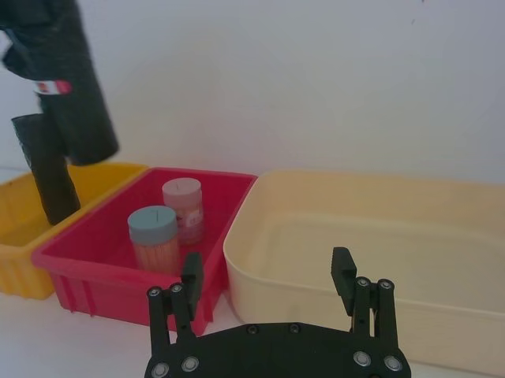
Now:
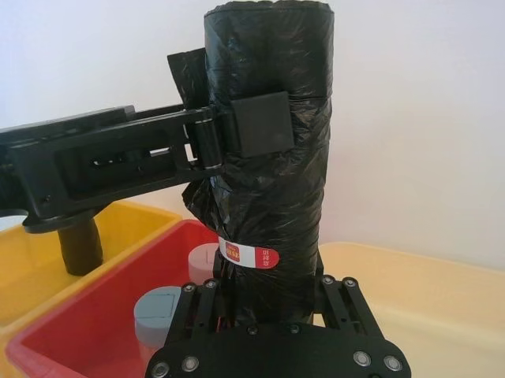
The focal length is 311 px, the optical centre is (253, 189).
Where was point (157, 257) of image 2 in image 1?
[133, 197]
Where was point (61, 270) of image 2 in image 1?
[44, 222]
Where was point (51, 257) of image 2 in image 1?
[31, 214]
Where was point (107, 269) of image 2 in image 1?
[94, 205]
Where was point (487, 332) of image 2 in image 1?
[391, 219]
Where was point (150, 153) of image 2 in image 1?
moved
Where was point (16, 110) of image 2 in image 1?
out of view
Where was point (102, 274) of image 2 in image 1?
[90, 209]
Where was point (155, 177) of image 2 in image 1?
moved
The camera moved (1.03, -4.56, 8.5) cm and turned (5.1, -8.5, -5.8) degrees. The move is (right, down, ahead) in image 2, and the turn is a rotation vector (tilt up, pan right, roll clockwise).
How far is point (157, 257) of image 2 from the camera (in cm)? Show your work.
Same point in image 1: (133, 197)
Lens distortion: small
Without the rotation = (133, 197) rotated by (-5.1, 8.5, 5.8) degrees = (181, 214)
Parallax in y = 214 - 257 = -43 px
Pixels from centre = 214 - 189 = 25 px
Depth = (focal length * move down - pixels from centre * move ahead) / parallax = (311 * (-4.56) - 25 * 8.5) / (-43) = (-1418.16 - 212.5) / (-43) = -1630.66 / (-43) = 37.9 cm
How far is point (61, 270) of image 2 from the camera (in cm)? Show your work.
Same point in image 1: (44, 222)
Lens distortion: small
Without the rotation = (44, 222) rotated by (-5.1, 8.5, 5.8) degrees = (100, 229)
Parallax in y = 229 - 270 = -41 px
Pixels from centre = 229 - 189 = 40 px
Depth = (focal length * move down - pixels from centre * move ahead) / parallax = (311 * (-4.56) - 40 * 8.5) / (-41) = (-1418.16 - 340) / (-41) = -1758.16 / (-41) = 42.9 cm
